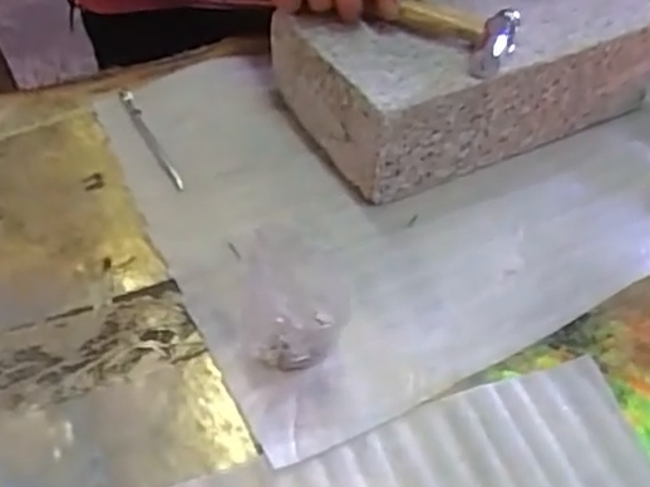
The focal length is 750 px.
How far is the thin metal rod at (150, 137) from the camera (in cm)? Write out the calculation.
Opposite edges: (121, 90), (180, 191)
Real size ≈ 7.8 cm
Apparent size = √((180 - 121)² + (191 - 90)²) = 117 px
Depth = focal length · real size / apparent size = 750 · 7.8 / 117 = 50.0 cm
